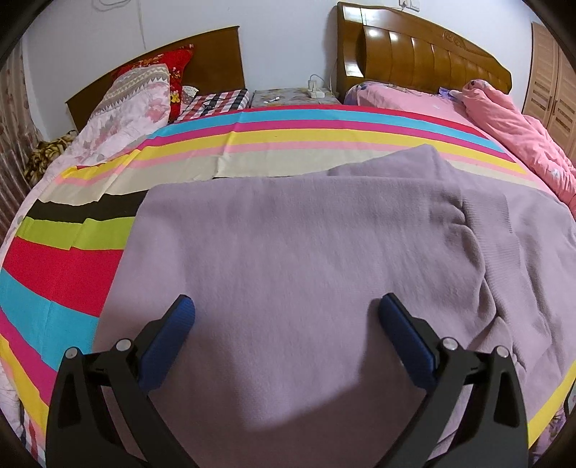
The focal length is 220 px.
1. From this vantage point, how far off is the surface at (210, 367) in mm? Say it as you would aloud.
Ninety-three millimetres.
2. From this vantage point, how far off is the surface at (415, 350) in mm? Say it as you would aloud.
Seventy millimetres.
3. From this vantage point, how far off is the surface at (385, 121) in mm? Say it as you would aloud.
Three hundred forty-two millimetres.
